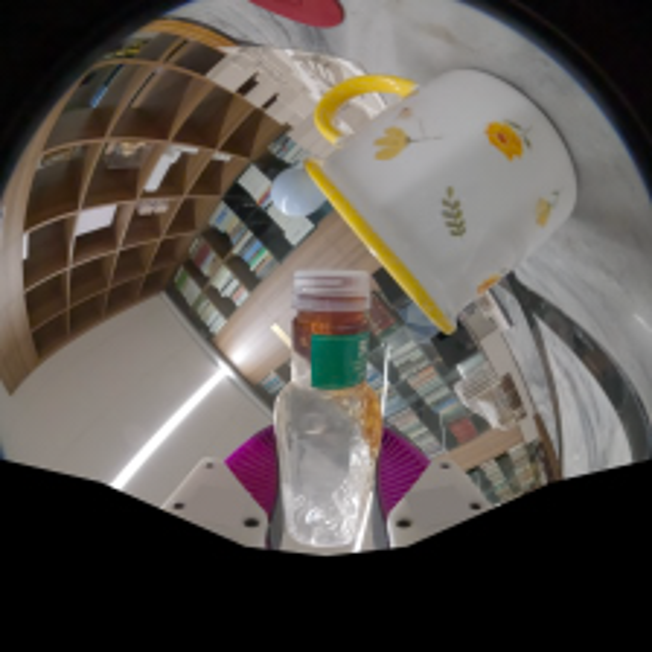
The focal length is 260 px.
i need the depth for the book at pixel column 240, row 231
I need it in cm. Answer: about 230.5 centimetres
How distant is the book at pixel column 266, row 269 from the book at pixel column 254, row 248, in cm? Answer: about 23.6 centimetres
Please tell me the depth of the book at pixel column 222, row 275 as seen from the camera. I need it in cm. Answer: about 251.8 centimetres
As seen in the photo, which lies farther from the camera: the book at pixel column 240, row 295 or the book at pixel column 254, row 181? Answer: the book at pixel column 240, row 295
